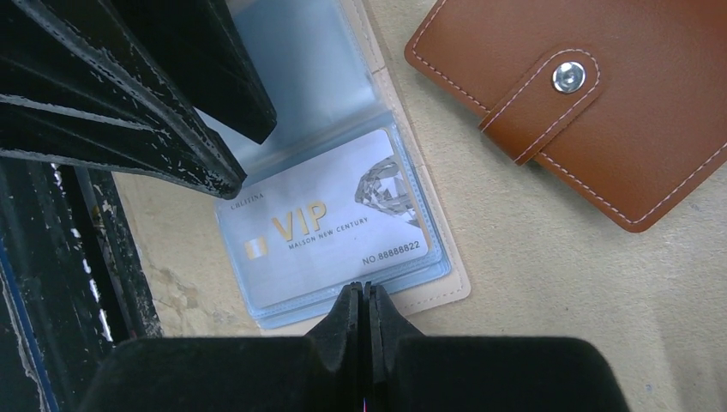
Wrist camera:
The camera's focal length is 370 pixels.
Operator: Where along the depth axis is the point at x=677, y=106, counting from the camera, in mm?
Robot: 114
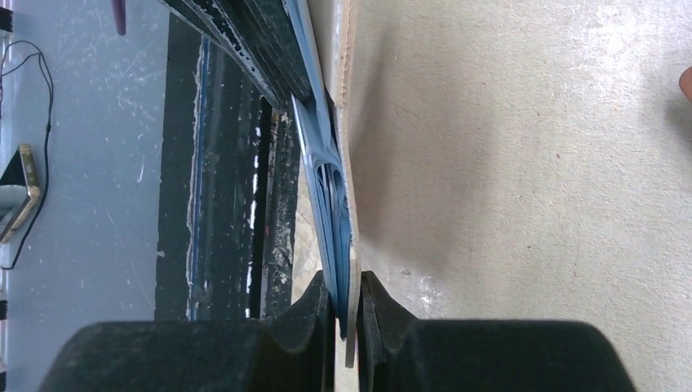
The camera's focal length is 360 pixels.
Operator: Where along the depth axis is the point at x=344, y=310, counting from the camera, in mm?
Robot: 106
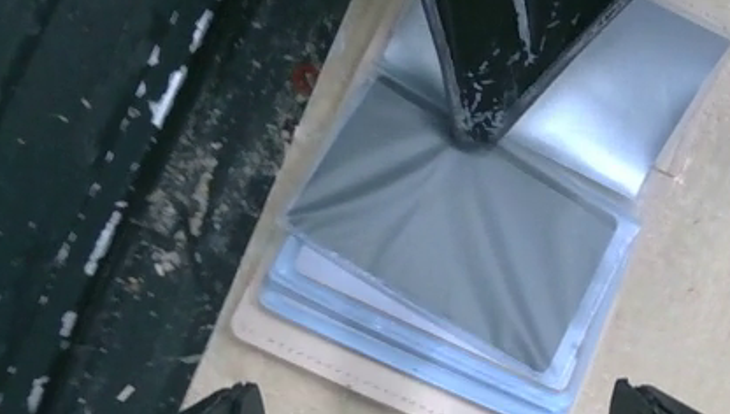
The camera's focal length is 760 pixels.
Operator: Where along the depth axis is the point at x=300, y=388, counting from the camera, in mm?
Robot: 224
